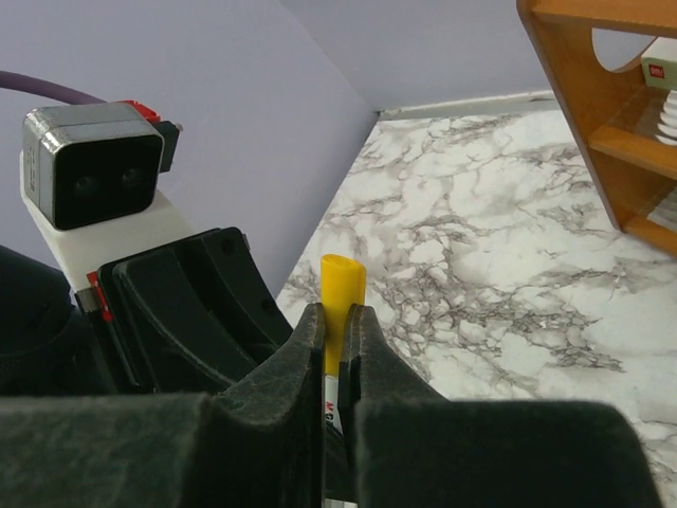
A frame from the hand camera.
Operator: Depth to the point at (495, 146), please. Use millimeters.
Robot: The camera is 658 millimeters from the point at (495, 146).
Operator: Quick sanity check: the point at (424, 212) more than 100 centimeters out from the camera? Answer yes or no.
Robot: no
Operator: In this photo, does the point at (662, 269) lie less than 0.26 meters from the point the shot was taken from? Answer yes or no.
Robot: no
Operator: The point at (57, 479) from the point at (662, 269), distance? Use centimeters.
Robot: 52.4 centimeters
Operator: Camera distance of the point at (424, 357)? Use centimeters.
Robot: Around 55.9 centimeters.
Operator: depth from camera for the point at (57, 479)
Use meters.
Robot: It's 0.032 meters away.
